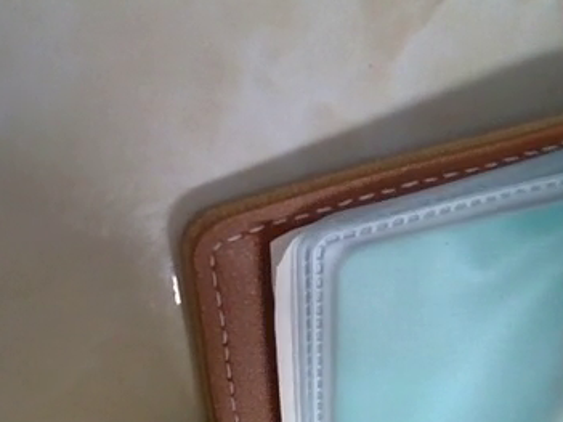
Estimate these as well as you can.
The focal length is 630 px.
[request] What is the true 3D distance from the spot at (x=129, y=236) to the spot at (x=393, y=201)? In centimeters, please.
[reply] 3.3 cm
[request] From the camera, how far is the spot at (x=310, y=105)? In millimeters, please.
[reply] 75 mm
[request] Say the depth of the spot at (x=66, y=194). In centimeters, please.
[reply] 6.2 cm
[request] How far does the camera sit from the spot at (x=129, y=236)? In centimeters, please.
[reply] 6.8 cm
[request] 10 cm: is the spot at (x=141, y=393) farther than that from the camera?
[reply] No
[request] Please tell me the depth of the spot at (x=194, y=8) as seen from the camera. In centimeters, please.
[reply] 6.3 cm
